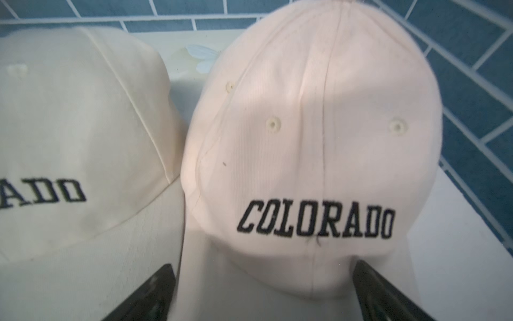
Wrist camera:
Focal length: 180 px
<question>Along the gripper's forward direction, how far do the fingertips have left to the cap at (x=314, y=142)?</question>
<answer>2.7 centimetres</answer>
<question>How far left or right of the fingertips is the cap at (x=314, y=142)?</question>
<answer>right by 2.8 centimetres</answer>
